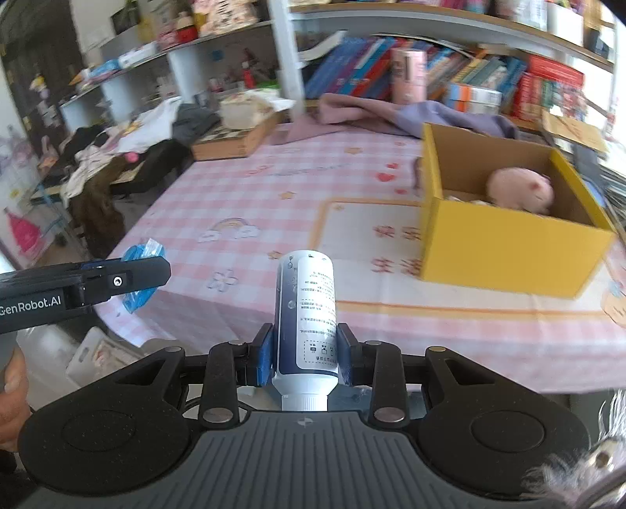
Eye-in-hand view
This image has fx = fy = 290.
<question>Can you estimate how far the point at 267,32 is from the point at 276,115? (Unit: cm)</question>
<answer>Around 40.6 cm.</answer>
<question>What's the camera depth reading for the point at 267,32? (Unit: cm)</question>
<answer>Roughly 79.1 cm.</answer>
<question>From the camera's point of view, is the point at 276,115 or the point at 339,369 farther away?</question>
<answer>The point at 276,115 is deeper.</answer>
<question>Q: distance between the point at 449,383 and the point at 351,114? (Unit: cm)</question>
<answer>About 67.5 cm apart.</answer>
